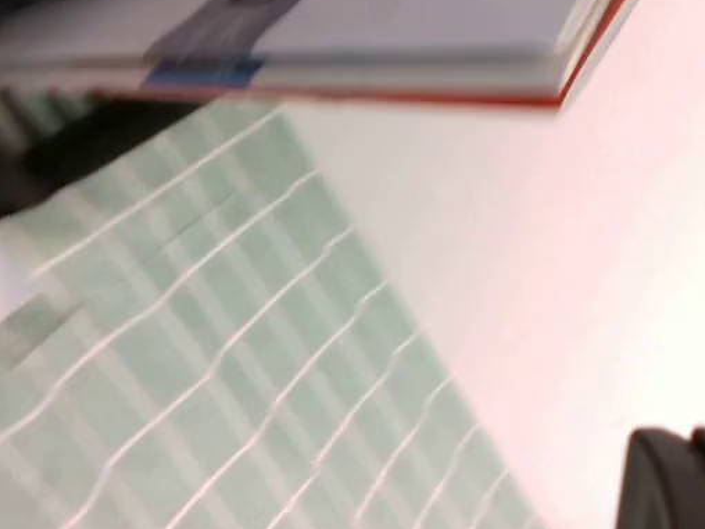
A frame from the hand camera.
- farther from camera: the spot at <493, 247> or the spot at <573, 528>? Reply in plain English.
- The spot at <573, 528> is more distant.
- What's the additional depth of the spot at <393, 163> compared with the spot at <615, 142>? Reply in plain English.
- 74 mm behind.
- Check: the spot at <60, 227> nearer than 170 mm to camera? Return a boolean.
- False
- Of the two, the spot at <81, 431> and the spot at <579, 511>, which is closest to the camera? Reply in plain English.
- The spot at <81, 431> is closer.
